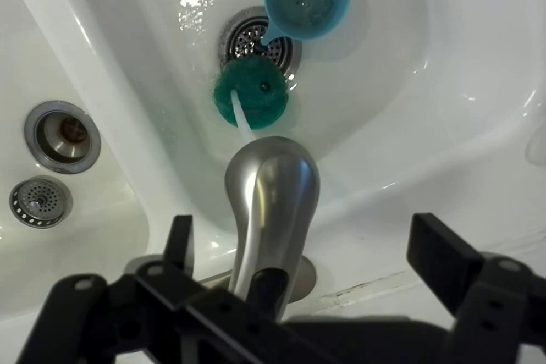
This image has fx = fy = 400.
Input: How far back from the lens is the round green sponge at pixel <252, 91> (centimetres)?
Output: Roughly 53.7 cm.
Input: What width must the gripper clear to close on the round green sponge at pixel <252, 91> (centimetres)?
Output: Roughly 10.1 cm.
